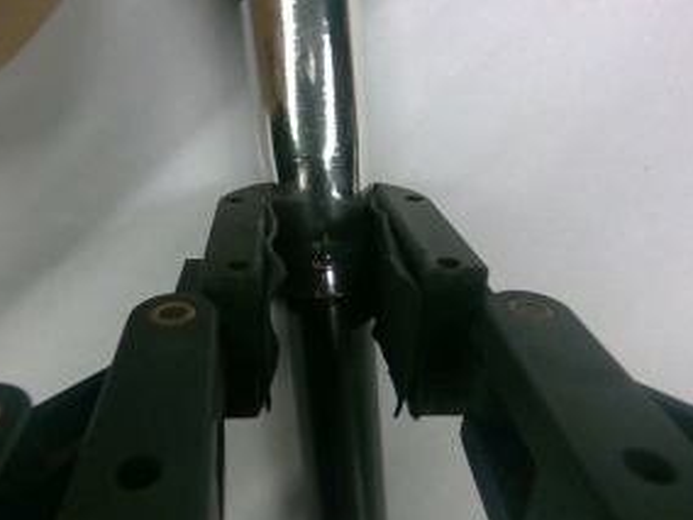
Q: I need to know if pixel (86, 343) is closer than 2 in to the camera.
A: No
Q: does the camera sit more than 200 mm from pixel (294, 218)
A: No
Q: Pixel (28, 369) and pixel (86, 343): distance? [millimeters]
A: As the crow flies, pixel (28, 369) to pixel (86, 343) is 14 mm.
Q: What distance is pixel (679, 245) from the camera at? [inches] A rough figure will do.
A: The depth of pixel (679, 245) is 5 in.
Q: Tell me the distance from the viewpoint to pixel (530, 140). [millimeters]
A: Pixel (530, 140) sits 115 mm from the camera.
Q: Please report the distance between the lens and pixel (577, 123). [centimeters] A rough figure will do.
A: Along the camera's viewing axis, pixel (577, 123) is 12 cm out.
